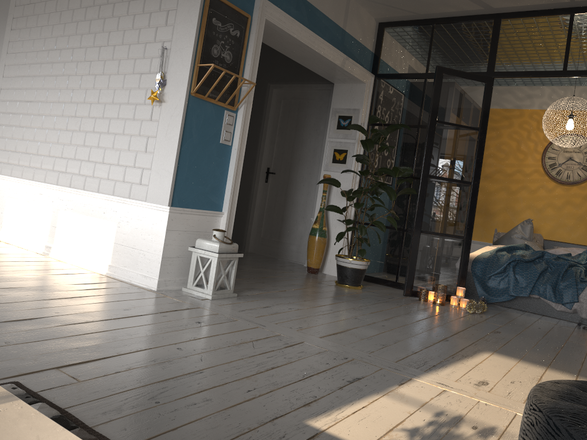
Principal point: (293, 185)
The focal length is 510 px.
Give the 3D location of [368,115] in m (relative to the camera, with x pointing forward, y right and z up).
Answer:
(5.87, 0.87, 0.81)

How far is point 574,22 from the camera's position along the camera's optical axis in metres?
4.83

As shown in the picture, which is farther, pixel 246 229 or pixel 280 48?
pixel 246 229

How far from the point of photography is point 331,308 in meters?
3.87

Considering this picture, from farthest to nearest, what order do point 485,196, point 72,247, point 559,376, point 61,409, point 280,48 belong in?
point 485,196 → point 280,48 → point 72,247 → point 559,376 → point 61,409

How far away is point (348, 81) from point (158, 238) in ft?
10.3

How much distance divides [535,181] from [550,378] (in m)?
5.05

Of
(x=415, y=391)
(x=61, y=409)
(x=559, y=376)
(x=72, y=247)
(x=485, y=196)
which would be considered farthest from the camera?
(x=485, y=196)

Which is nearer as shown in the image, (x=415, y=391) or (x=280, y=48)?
(x=415, y=391)

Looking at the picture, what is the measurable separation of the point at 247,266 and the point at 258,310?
2035 mm

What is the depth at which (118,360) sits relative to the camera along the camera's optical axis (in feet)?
6.89

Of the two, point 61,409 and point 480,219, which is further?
point 480,219

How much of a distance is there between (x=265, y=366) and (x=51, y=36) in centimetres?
382

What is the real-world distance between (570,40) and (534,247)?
8.68 feet

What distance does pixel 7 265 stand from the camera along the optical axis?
3.64 metres

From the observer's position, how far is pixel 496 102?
25.3 ft

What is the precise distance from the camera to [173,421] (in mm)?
1629

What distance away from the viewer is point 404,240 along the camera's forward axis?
551cm

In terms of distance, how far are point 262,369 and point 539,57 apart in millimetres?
4259

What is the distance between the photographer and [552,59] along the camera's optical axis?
16.1 ft

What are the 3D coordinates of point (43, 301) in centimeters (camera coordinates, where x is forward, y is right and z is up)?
(284, -140, -65)

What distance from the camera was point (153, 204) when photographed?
11.9ft

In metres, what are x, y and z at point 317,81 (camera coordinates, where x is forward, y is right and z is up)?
(6.47, 0.31, 1.32)
